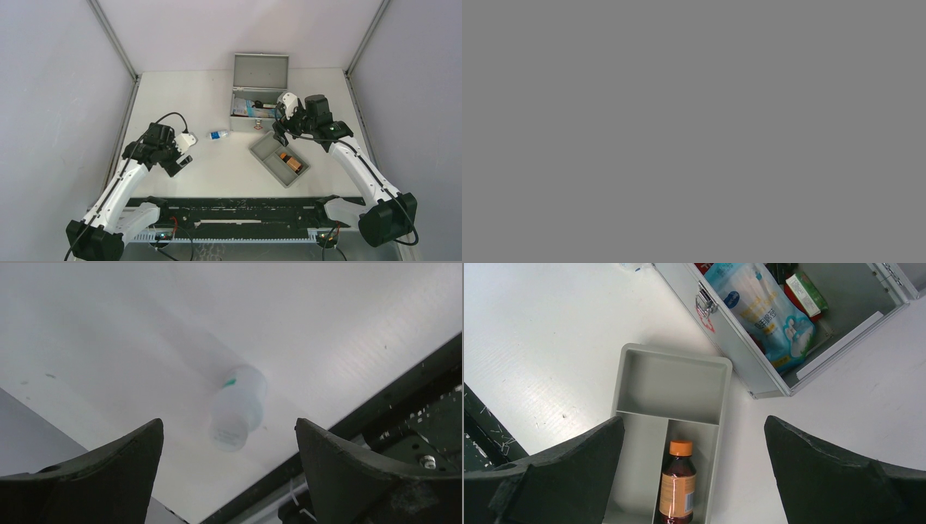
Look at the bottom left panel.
What's the forward offset of the small white bottle near x=238, y=407 from the fingertips along the tool axis? A rough figure will do. Answer in a sentence.
=> The forward offset of the small white bottle near x=238, y=407 from the gripper's fingertips along the tool axis is 25 mm.
What's the forward offset of the black rail near x=414, y=399 from the fingertips along the tool axis? A rough figure will do. Answer in a sentence.
=> The forward offset of the black rail near x=414, y=399 from the gripper's fingertips along the tool axis is 61 mm.
Could you work out how far sideways the hand has to go to line up with the small white bottle near x=238, y=407? A rough figure will do. Answer in a sentence.
=> The arm's lateral step to align the jaws with the small white bottle near x=238, y=407 is 6 mm right.
